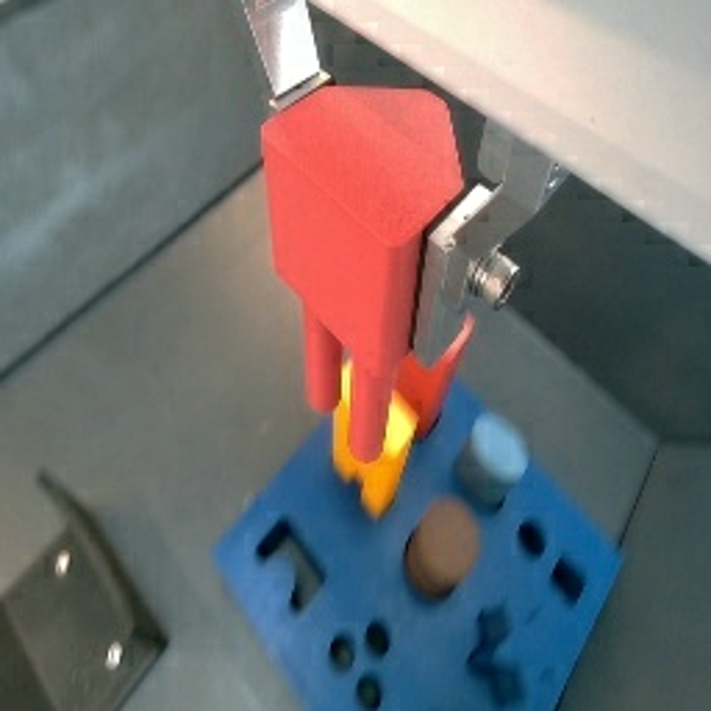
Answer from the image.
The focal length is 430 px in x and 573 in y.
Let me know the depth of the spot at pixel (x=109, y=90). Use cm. Approximately 46.2 centimeters
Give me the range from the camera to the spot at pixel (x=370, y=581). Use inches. Approximately 12.8 inches
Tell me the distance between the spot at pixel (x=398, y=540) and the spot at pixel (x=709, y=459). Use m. Approximately 0.292 meters
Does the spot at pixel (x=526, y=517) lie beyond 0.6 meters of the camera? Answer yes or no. No
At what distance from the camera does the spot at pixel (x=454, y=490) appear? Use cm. Approximately 35.5 centimeters
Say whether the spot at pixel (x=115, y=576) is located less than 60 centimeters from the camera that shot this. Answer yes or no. Yes
